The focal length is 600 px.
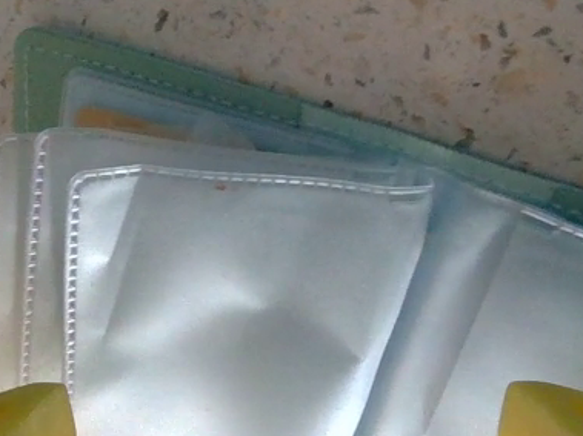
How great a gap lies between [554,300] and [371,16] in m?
0.056

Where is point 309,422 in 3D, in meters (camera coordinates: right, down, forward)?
(0.004, 0.040, 0.120)

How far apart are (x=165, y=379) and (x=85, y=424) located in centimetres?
2.1

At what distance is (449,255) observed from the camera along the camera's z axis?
0.342ft

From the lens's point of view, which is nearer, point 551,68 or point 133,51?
point 551,68

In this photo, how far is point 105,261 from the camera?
0.113 m

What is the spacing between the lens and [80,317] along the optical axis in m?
0.118

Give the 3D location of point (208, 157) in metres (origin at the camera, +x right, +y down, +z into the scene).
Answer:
(-0.014, -0.011, 0.104)

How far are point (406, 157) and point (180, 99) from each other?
4.4 cm

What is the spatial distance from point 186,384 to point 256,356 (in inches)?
0.66

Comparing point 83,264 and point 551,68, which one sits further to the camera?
point 83,264

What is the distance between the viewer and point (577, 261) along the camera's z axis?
99mm

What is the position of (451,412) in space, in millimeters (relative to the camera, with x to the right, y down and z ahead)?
(30, 36, 114)

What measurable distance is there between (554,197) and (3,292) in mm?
121

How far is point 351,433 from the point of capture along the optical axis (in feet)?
0.395

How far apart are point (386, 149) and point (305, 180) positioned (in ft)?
0.050

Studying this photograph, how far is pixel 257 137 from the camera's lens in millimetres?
111

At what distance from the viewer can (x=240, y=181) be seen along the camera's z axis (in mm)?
104

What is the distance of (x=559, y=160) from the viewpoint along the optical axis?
0.097 meters

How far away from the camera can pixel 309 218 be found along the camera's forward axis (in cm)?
10.5

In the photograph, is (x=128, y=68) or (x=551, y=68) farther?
(x=128, y=68)
